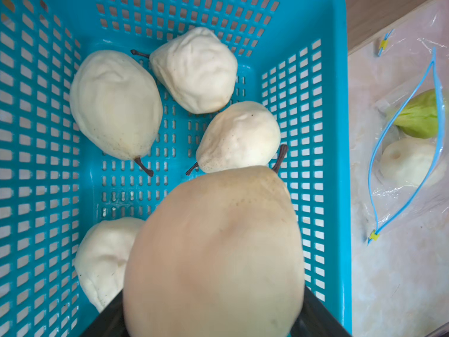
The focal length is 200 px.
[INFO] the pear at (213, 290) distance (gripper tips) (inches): 1.5
